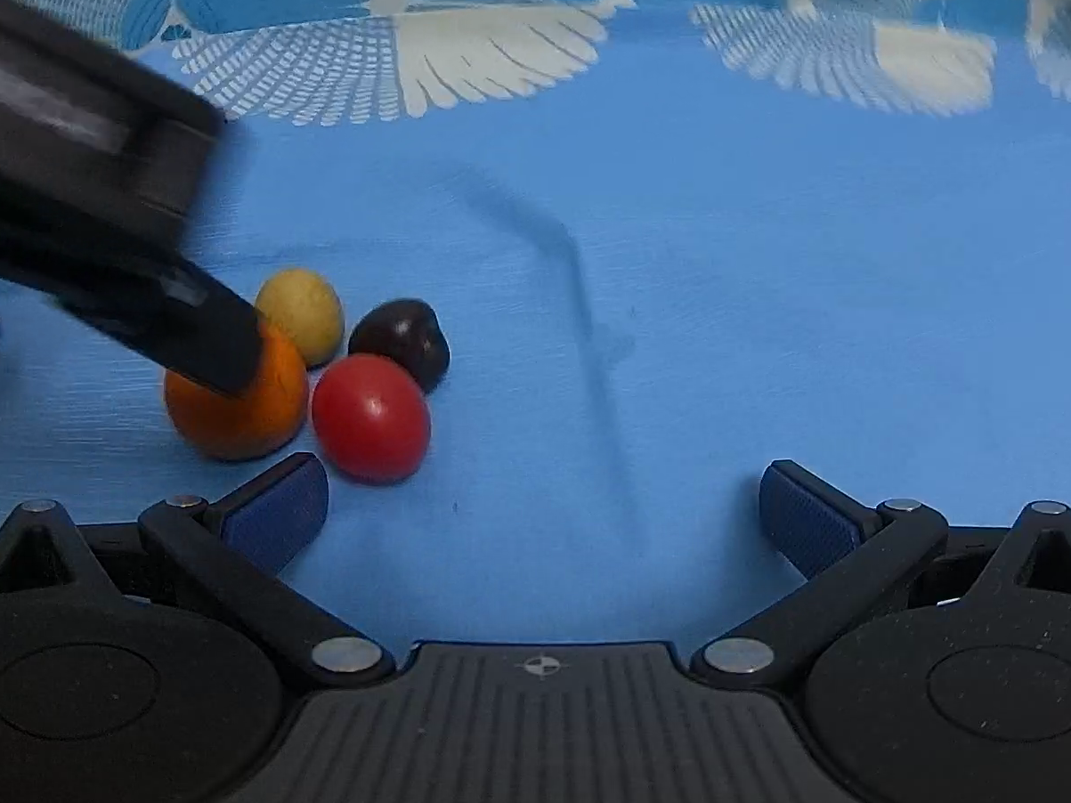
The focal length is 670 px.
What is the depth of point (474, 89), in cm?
31.8
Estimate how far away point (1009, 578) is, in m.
0.06
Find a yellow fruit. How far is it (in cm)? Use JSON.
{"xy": [301, 303], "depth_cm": 17.8}
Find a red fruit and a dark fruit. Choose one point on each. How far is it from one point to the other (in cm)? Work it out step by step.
Red fruit: at (370, 408), depth ≈ 14.6 cm
Dark fruit: at (400, 331), depth ≈ 17.1 cm
Offset in the image plane ≈ 1.6 cm
Depth offset = 17.1 - 14.6 = 2.5 cm
Total distance = sqrt(offset in the image plane^2 + depth offset^2) = sqrt(1.6^2 + 2.5^2) = 3.0 cm
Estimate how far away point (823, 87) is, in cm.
34.7
